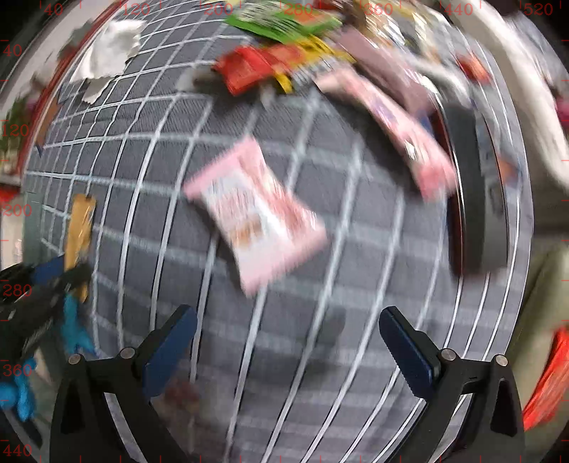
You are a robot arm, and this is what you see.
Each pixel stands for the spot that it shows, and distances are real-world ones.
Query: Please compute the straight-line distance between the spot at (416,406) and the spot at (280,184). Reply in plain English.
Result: My estimate is 270 millimetres.
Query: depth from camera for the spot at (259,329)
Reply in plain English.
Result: 165 millimetres.
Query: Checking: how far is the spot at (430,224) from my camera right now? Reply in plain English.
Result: Depth: 160 millimetres.
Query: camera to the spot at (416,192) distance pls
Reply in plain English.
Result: 160 millimetres.
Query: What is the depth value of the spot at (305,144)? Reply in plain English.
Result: Roughly 162 millimetres.
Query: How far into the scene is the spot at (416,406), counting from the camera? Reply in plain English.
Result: Roughly 160 millimetres from the viewpoint.
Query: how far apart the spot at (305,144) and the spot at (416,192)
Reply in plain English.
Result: It comes to 102 millimetres.
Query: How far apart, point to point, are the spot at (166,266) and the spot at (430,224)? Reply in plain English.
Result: 229 millimetres or so.
